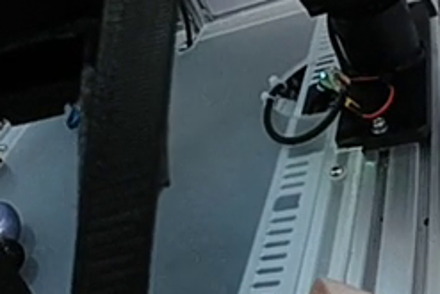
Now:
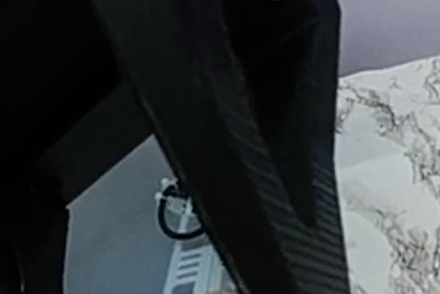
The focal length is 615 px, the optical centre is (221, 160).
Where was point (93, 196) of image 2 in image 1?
[195, 95]
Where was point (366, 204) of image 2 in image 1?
out of view
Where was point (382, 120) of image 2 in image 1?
out of view
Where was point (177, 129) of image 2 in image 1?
moved
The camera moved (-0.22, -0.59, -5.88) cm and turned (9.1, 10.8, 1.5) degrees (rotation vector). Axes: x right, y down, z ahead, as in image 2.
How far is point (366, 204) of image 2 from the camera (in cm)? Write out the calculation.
In image 1: out of view, so can't triangulate
Depth ≈ 47.9 cm
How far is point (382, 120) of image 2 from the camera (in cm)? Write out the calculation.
In image 1: out of view, so can't triangulate
Depth ≈ 57.8 cm
